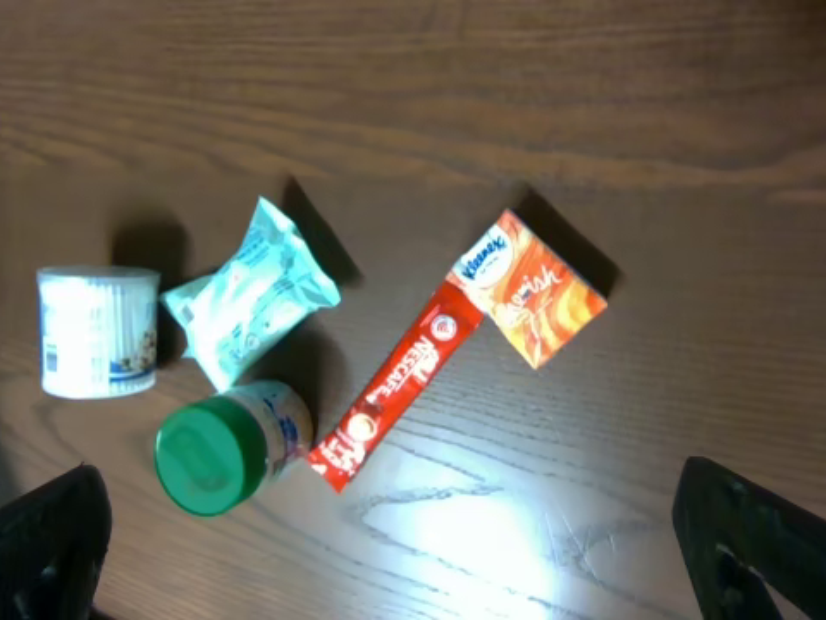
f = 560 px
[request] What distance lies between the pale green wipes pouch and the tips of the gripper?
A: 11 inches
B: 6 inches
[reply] A
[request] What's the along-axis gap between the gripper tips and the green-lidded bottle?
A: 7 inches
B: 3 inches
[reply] A
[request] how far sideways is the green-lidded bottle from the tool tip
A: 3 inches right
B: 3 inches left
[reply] B
